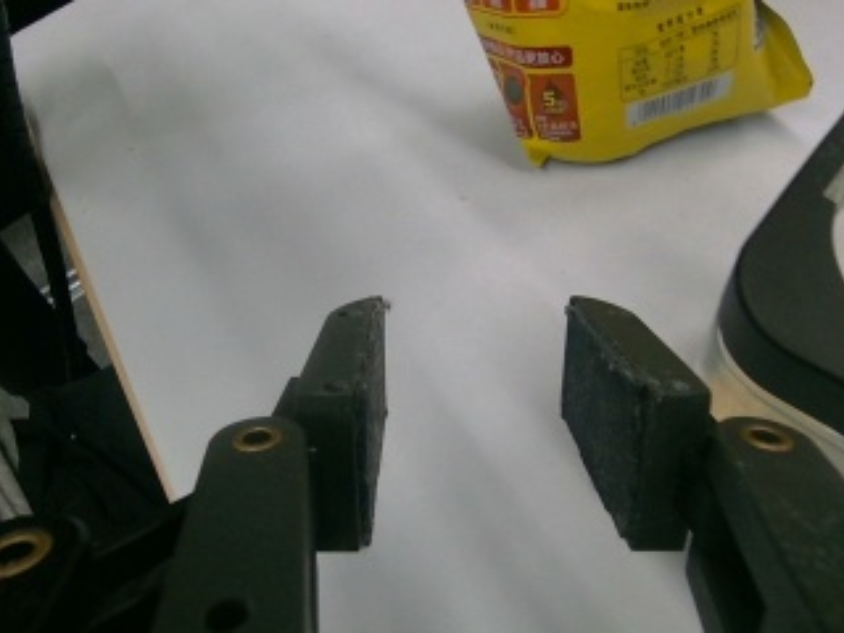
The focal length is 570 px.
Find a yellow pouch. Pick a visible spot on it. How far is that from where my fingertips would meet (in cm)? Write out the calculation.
Where the fingertips would meet: at (476, 360), depth ~ 11.2 cm
Yellow pouch: at (639, 80), depth ~ 18.4 cm
Ahead = object depth - fingertip depth = 18.4 - 11.2 = 7.2 cm
Right of the fingertips ~ 5.8 cm
Down from the fingertips ~ -8.5 cm
Distance = sqrt(ahead**2 + right**2 + down**2) = sqrt(7.2**2 + 5.8**2 + (-8.5)**2) = 12.6 cm
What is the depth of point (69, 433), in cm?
27.6
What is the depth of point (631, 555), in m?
0.15
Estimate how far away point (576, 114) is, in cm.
19.7
